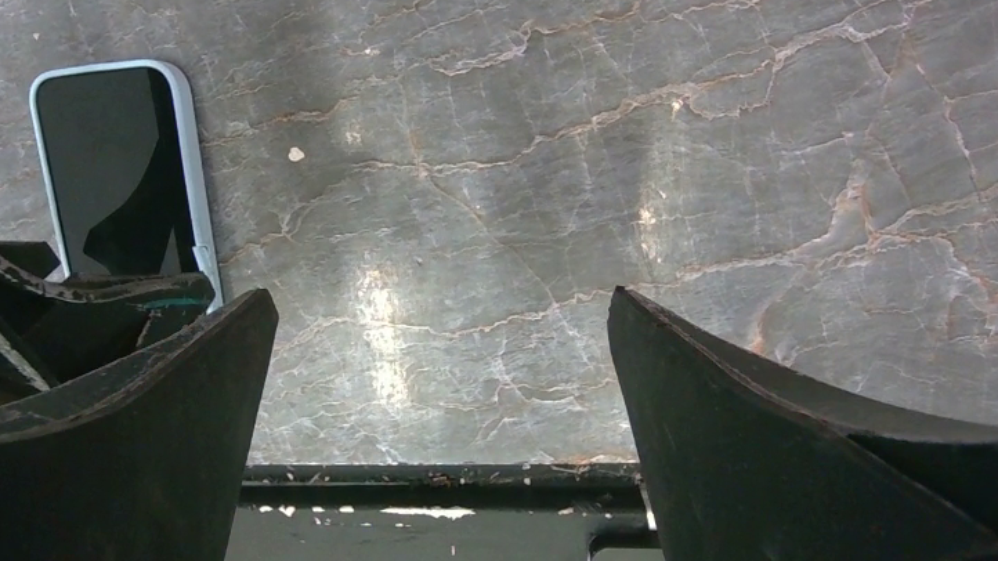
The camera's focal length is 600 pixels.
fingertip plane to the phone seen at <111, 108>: 0.131 m
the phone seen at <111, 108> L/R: left
